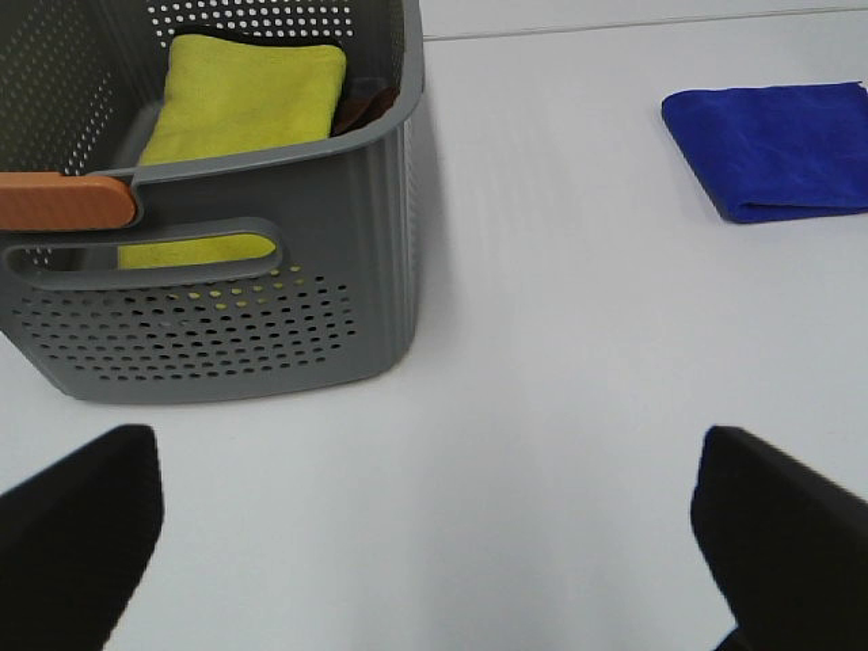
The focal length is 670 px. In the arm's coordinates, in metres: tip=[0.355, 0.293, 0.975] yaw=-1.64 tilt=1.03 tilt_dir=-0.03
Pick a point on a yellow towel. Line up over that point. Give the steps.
Yellow towel: at (246, 110)
Where the gripper would land: below the picture
Gap right in the picture ~ -0.145 m
Gap up in the picture ~ 0.367 m
Picture right, in the arm's axes = (cos(yaw), sin(yaw)) = (cos(-1.64), sin(-1.64)) = (-0.069, -0.998)
Picture up, in the arm's axes = (-sin(yaw), cos(yaw)) = (0.998, -0.069)
Move = gap right * picture right + gap up * picture up = -0.145 * (-0.069, -0.998) + 0.367 * (0.998, -0.069) = (0.376, 0.119) m
Target = tip + move = (0.355, 0.293) + (0.376, 0.119) = (0.731, 0.412) m
Length of the move = sqrt(0.376**2 + 0.119**2) = 0.394 m
Lined up before moving (within 0.02 m)? 0.394 >= 0.02, so no
